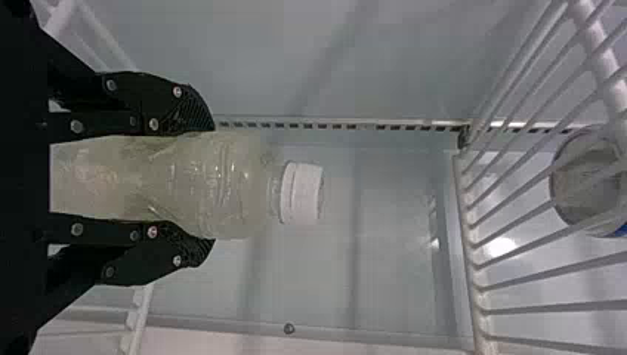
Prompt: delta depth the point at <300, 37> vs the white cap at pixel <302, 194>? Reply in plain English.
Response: The gap is 75 mm.

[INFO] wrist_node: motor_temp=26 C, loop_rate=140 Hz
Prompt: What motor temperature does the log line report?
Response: The log line reports a motor temperature of 26 C.

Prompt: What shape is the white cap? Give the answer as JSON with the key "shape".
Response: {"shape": "cylinder"}

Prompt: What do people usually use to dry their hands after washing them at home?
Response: A towel

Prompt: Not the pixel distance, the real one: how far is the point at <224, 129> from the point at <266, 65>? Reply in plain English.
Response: Roughly 104 mm in a straight line.

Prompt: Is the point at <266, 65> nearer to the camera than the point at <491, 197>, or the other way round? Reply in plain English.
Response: The point at <266, 65> is nearer the lens.

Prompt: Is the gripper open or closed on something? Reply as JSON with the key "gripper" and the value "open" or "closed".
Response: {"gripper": "closed"}

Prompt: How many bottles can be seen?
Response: One bottle

